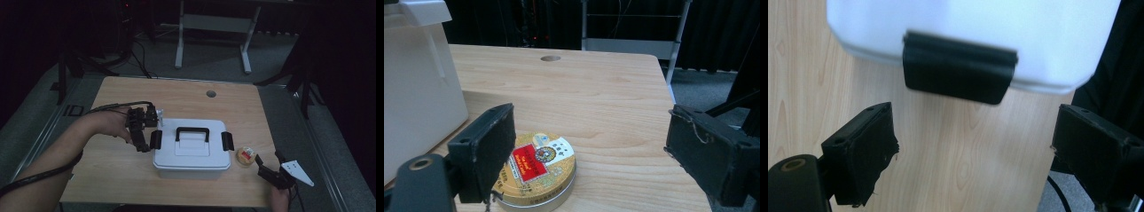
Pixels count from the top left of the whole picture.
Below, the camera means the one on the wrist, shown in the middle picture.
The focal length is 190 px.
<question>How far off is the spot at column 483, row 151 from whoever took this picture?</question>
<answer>6.7 centimeters</answer>
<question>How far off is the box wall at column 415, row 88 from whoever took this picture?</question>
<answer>16.7 centimeters</answer>
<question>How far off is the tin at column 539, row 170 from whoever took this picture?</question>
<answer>14.6 centimeters</answer>
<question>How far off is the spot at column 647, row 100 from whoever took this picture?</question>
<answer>28.8 centimeters</answer>
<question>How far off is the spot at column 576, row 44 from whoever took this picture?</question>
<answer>194.0 centimeters</answer>
